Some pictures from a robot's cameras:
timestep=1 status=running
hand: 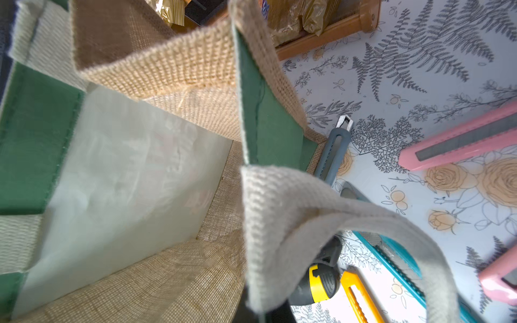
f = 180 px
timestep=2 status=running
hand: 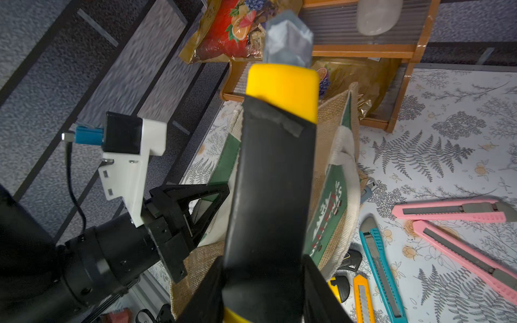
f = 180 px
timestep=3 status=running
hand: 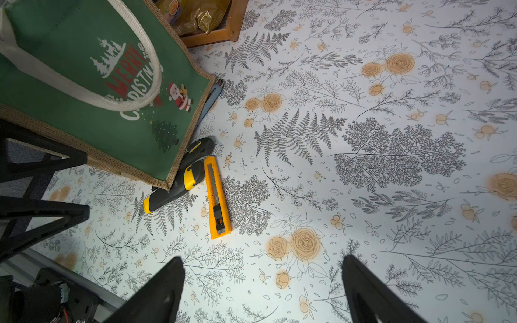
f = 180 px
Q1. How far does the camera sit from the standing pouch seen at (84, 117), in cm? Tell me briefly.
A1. Its depth is about 24.0 cm.

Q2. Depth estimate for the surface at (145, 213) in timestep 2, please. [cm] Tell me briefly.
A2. About 16.2 cm from the camera.

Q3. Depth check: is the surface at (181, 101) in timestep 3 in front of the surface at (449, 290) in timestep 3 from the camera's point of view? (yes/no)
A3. No.

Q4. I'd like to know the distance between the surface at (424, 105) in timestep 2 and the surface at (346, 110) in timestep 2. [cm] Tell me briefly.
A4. roughly 33.5 cm

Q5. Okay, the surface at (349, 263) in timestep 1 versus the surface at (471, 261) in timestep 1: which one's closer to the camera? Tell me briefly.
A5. The surface at (471, 261) in timestep 1 is closest.

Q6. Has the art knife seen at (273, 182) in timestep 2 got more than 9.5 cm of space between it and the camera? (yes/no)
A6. No.

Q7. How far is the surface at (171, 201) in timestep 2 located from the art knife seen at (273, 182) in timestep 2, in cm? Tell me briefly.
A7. The distance is about 13.3 cm.

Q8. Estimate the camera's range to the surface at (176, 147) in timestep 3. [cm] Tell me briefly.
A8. Looks like 35.4 cm.

